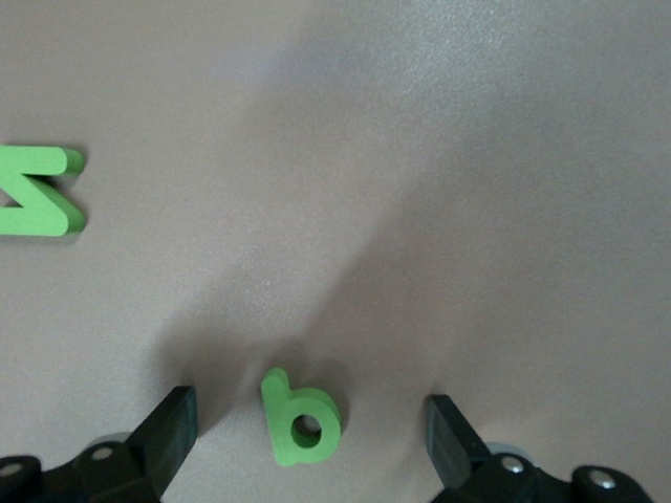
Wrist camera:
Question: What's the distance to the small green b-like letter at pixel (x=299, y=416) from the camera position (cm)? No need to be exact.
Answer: about 14 cm

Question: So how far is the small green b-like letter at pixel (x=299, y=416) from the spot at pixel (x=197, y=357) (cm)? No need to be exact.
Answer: about 4 cm

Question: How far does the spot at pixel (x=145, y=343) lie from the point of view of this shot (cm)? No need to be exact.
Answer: about 14 cm

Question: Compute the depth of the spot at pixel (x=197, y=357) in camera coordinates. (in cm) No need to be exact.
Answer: about 14 cm

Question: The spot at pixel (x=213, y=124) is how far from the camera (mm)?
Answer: about 138 mm

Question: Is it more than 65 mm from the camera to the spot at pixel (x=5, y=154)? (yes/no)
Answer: yes

